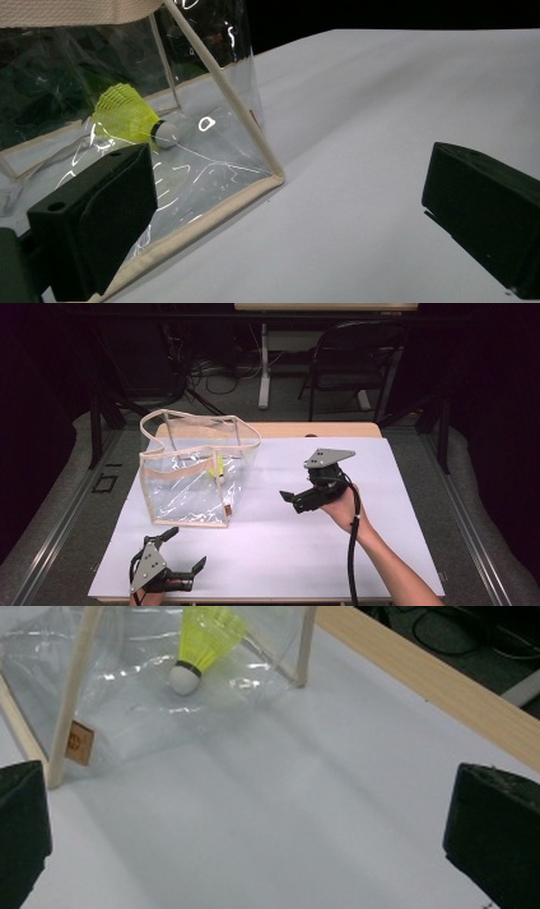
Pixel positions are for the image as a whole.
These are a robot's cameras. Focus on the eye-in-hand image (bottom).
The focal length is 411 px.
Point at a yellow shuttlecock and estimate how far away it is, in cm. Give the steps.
Pixel: (208, 639)
Opposite edges: (171, 667), (226, 607)
Size in the image = √((226 - 171)² + (667 - 607)²) = 81 px
Actual size ≈ 7.2 cm
Depth = focal length · actual size / size in the image = 411 · 7.2 / 81 = 36.5 cm
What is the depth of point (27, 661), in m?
0.385
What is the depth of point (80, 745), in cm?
28.6
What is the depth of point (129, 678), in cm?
38.3
